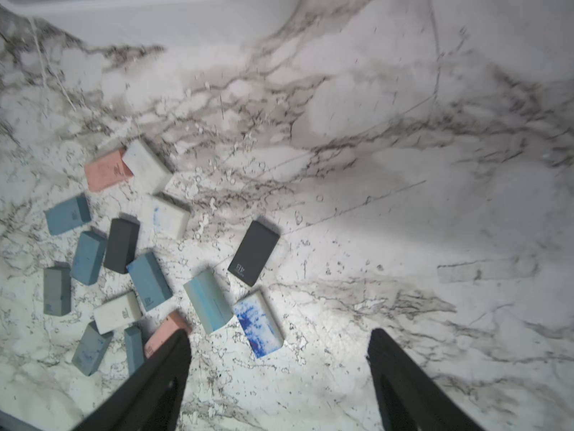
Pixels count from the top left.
Query: I want to know how far the spot at pixel (419,73) is from the camera. [centimeters] Leave out the unit.
Result: 17.4
Query: I want to know how far the spot at pixel (300,81) is from the camera. [centimeters] Leave out the unit.
Result: 19.2
Query: I want to know how far the spot at pixel (317,330) is from the camera. [centimeters] Leave out the unit.
Result: 19.7
